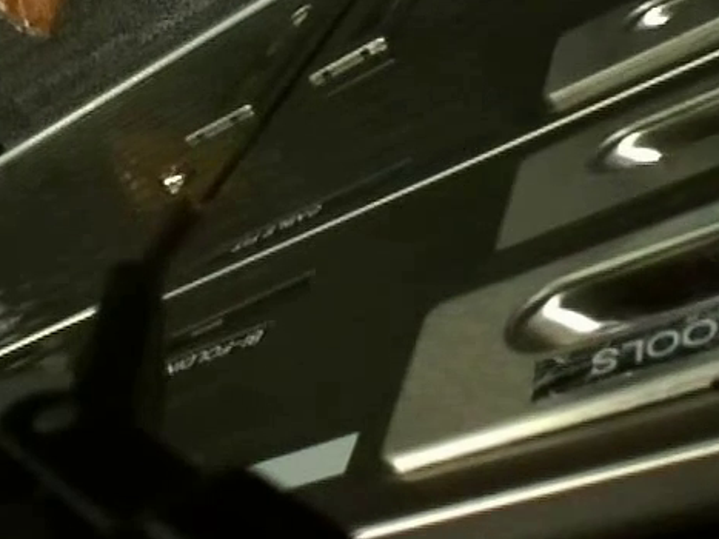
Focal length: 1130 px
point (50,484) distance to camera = 10.2 centimetres
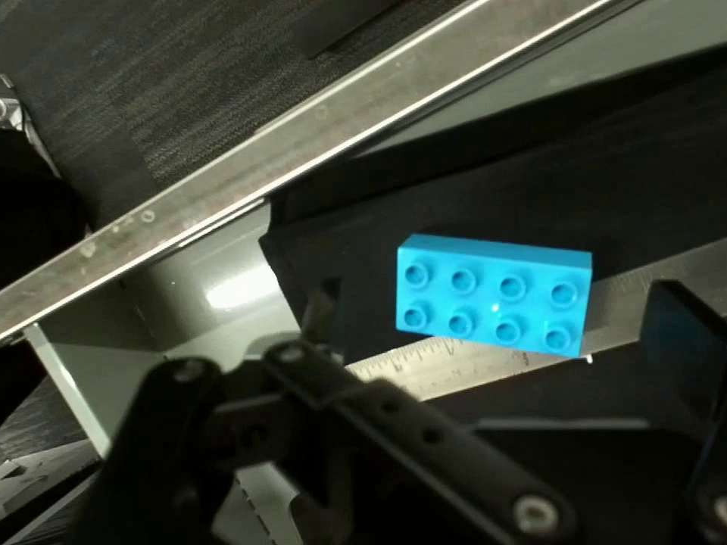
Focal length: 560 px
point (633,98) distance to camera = 18.7 centimetres
